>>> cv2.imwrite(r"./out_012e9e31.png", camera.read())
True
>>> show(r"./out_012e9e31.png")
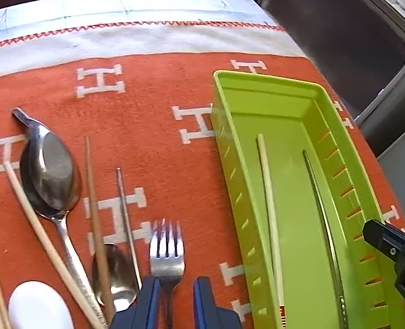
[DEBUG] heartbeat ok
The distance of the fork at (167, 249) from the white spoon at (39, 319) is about 94 millimetres.
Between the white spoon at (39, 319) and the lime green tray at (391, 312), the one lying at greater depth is the lime green tray.
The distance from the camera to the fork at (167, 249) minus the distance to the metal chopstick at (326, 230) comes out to -52 millimetres.
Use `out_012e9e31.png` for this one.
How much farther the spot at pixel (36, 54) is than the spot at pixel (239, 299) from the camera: 90 millimetres.
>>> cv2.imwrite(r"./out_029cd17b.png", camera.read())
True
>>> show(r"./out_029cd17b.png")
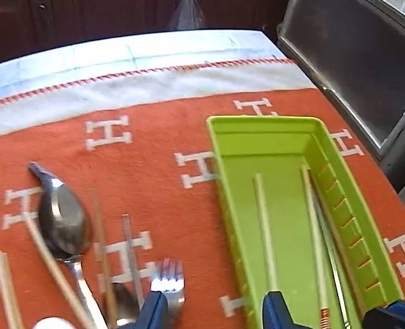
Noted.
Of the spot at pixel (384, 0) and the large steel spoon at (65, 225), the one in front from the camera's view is the large steel spoon at (65, 225).
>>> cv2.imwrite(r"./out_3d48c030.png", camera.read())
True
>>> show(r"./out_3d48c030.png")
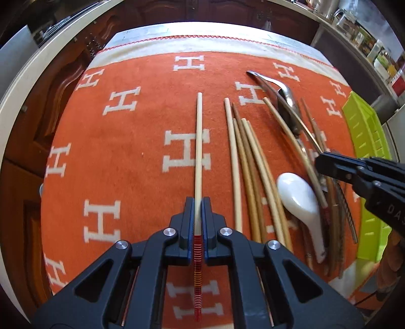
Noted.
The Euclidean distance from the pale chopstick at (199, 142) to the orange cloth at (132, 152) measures 70 millimetres.
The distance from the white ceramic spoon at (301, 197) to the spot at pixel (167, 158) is 137 millimetres.
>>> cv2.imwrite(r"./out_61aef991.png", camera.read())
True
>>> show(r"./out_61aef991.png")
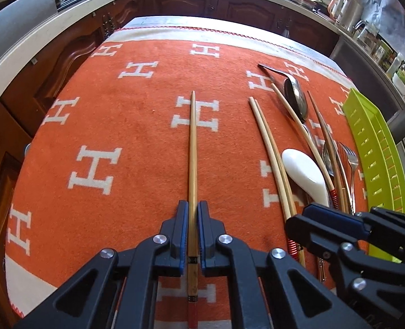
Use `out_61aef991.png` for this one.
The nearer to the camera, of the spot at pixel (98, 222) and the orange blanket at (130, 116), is the spot at pixel (98, 222).
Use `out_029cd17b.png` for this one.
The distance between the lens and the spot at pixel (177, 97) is 380 millimetres.
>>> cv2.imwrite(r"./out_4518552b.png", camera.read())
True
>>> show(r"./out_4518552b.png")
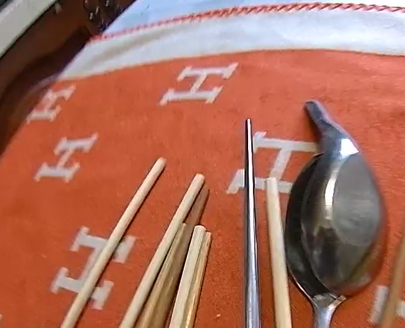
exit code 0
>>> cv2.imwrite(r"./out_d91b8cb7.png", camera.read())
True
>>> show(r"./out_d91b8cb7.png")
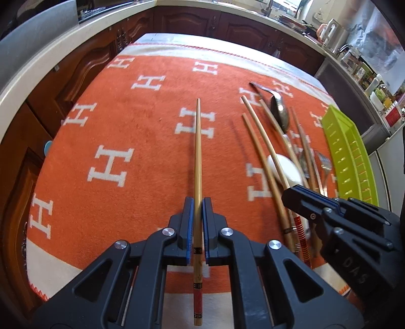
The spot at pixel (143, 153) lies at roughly 162 millimetres from the camera.
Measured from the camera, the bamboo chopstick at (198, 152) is 150 millimetres away.
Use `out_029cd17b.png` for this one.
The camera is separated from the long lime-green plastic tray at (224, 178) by 242 millimetres.
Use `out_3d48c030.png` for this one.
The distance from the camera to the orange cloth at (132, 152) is 150 millimetres.
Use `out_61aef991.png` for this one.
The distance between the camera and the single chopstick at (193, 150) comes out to 150 millimetres.
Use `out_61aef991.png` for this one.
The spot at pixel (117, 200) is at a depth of 125 millimetres.
